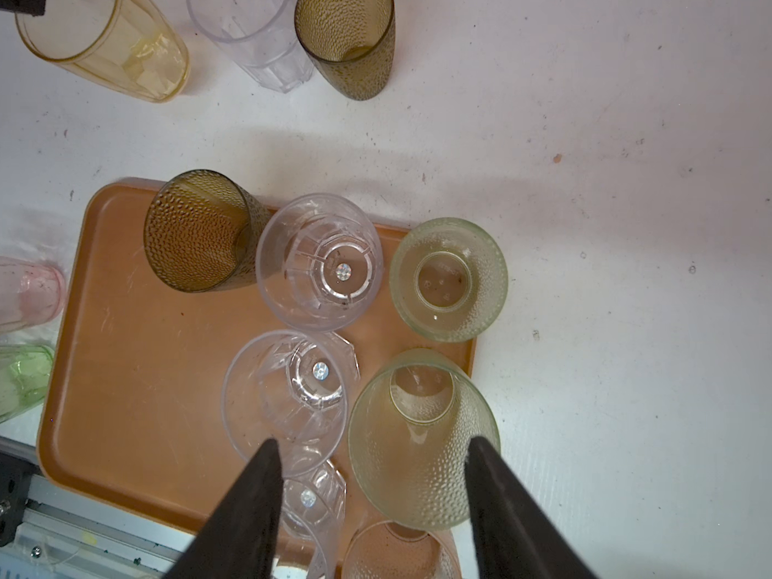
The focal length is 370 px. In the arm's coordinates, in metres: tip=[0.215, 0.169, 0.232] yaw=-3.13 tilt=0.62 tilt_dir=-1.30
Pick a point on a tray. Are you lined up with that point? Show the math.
Tray: at (134, 445)
Spot straight below the gripper: (411, 348)
Offset right in the picture ≈ -0.256 m
Offset up in the picture ≈ -0.084 m
Picture right, in the arm's axes = (cos(yaw), sin(yaw)) = (cos(-3.13), sin(-3.13)) = (-1.000, -0.012)
Picture up, in the arm's axes = (-sin(yaw), cos(yaw)) = (0.012, -1.000)
Move = offset right * picture right + offset up * picture up = -0.256 * (-1.000, -0.012) + (-0.084) * (0.012, -1.000) = (0.255, 0.087) m
Goal = tip + move = (0.215, 0.169) + (0.255, 0.087) = (0.470, 0.256) m
Length of the move = sqrt(0.255^2 + 0.087^2) = 0.269 m
Lined up (within 0.02 m)? 0.269 >= 0.02, so no
